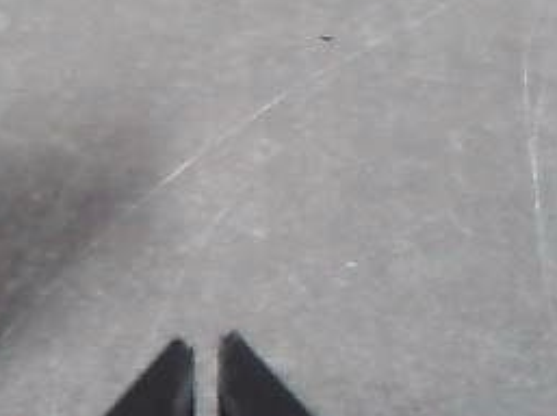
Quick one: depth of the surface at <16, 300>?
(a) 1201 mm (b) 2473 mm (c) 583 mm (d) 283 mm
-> d
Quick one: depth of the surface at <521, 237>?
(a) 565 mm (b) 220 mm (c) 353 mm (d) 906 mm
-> c
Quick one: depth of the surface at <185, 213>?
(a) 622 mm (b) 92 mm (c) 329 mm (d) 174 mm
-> c
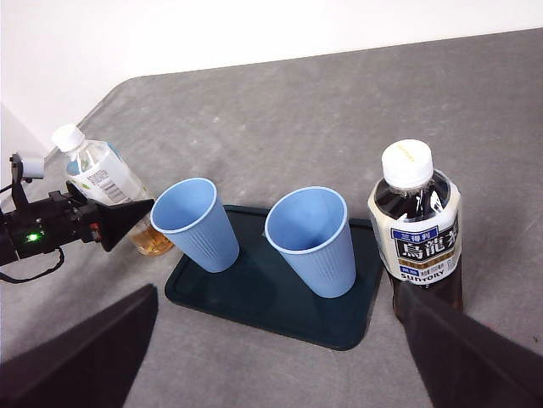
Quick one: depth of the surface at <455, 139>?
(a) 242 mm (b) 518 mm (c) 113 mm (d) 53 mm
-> b
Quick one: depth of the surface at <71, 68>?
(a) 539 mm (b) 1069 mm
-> b
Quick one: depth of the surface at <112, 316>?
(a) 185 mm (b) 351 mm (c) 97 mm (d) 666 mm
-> c
